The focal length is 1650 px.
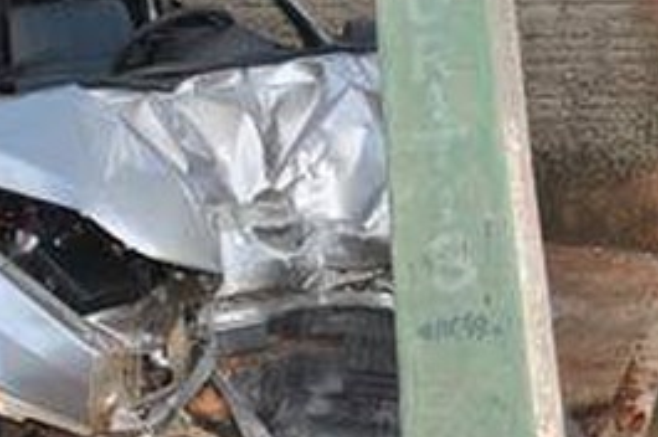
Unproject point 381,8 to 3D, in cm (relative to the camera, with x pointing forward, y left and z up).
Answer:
(407, -13, 52)

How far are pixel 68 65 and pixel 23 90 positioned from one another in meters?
0.49

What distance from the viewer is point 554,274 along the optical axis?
6822mm

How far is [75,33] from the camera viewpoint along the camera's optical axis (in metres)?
6.00

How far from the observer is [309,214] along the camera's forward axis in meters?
4.81

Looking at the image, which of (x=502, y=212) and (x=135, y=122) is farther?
(x=135, y=122)

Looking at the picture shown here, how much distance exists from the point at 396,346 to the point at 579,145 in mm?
3056

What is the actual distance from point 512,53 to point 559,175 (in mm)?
3067

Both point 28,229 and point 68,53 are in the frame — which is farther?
point 68,53

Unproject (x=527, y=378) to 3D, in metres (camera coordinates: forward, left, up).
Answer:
(3.98, -0.48, -0.38)

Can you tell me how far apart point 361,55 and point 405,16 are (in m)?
1.67

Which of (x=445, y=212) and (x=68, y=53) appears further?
(x=68, y=53)

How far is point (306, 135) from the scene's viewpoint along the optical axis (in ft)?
16.6

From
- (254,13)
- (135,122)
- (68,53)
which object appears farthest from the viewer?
(254,13)

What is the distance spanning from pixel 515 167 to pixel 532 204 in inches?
7.7

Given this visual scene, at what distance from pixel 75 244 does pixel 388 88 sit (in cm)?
110

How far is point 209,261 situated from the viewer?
438 centimetres

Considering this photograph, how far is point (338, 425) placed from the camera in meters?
4.42

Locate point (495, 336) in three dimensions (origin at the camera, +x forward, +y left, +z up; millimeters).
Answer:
(3964, -398, -282)

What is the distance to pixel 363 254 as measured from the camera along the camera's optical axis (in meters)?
4.77

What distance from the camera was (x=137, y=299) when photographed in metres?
4.51

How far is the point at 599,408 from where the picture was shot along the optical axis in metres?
5.31

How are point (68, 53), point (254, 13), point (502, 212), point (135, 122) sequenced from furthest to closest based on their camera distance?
point (254, 13) > point (68, 53) > point (135, 122) > point (502, 212)
